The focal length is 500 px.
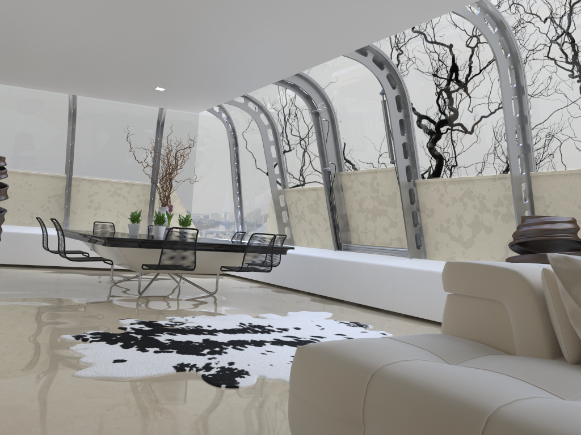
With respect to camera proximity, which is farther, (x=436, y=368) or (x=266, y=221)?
(x=266, y=221)

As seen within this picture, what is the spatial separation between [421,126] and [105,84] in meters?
4.48

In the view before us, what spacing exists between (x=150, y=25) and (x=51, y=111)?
495cm

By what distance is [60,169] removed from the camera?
9361mm

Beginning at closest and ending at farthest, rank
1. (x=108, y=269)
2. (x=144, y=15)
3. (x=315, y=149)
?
(x=144, y=15) → (x=315, y=149) → (x=108, y=269)

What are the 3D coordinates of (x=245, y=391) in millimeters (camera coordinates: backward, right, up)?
(-2901, -260, -1003)

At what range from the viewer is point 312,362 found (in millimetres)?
2005

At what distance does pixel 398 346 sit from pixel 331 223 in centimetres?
566

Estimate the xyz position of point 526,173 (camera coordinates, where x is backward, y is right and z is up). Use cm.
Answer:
(-520, 244, 46)

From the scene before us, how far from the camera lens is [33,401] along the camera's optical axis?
2503mm

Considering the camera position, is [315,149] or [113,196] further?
[113,196]

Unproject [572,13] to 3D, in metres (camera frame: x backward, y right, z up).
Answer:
(-4.45, 2.49, 1.80)

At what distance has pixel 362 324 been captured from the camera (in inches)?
212

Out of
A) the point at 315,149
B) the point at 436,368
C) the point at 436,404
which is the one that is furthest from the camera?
the point at 315,149

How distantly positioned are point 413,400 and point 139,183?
894 centimetres

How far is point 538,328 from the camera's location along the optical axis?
7.15 ft

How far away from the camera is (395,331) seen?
5188 millimetres

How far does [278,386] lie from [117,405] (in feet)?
3.13

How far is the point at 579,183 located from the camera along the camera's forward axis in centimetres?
477

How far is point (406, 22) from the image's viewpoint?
14.9 ft

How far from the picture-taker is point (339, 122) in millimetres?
7513

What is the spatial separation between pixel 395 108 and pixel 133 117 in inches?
210

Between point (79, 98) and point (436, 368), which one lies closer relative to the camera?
point (436, 368)
